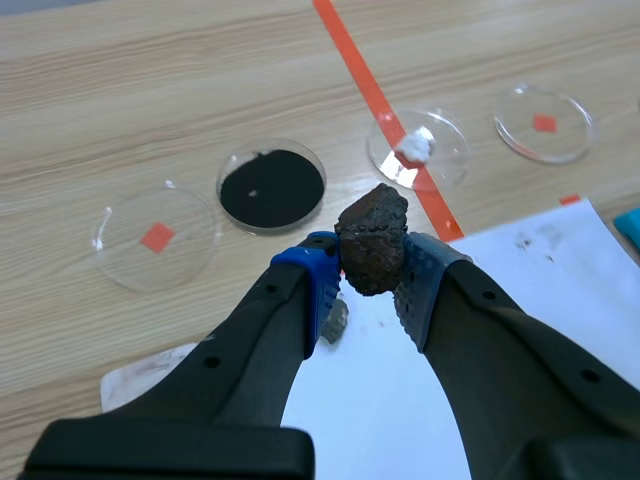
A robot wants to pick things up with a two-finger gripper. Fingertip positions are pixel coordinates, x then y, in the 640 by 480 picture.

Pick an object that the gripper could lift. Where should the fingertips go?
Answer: [[391, 171], [436, 125]]

